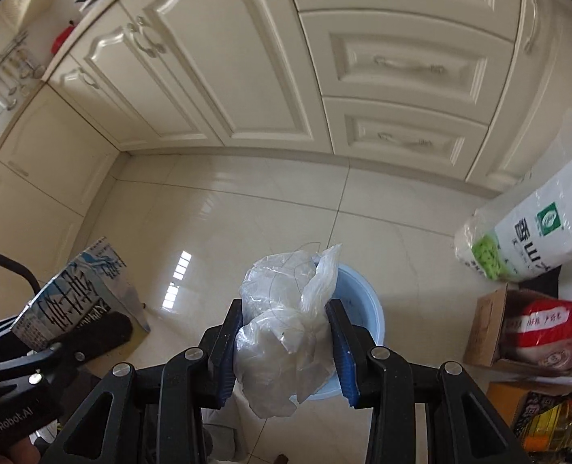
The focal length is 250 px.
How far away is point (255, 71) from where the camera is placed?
1.646 feet

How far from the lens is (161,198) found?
979 mm

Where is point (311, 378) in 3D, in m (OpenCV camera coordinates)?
(0.011, 0.064, 0.095)

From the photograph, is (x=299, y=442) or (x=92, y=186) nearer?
(x=299, y=442)

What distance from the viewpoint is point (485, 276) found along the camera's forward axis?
528 mm

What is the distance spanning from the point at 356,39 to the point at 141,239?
1007 mm

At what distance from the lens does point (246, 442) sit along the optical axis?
51.5 centimetres

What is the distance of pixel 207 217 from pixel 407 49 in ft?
2.575

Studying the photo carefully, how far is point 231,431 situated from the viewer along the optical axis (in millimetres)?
500

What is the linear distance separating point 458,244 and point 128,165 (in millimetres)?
1569

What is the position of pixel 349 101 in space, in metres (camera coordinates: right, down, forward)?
(0.146, -0.302, 0.507)

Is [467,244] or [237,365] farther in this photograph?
[467,244]

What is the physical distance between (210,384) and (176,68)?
2.423 feet

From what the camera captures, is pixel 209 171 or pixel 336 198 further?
pixel 209 171

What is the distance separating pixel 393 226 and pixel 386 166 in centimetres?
19.1

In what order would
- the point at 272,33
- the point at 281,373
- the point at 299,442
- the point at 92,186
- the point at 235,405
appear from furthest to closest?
1. the point at 92,186
2. the point at 235,405
3. the point at 299,442
4. the point at 272,33
5. the point at 281,373

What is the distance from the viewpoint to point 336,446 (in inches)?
18.05

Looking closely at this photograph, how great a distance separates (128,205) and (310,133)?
0.931 meters

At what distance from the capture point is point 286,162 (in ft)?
2.810

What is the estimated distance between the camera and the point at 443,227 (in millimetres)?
622

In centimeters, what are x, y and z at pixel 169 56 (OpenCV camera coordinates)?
(-30.4, -47.1, 48.7)

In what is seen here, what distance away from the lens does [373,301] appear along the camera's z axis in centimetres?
35.9

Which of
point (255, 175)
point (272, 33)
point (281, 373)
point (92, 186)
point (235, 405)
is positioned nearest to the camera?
point (281, 373)
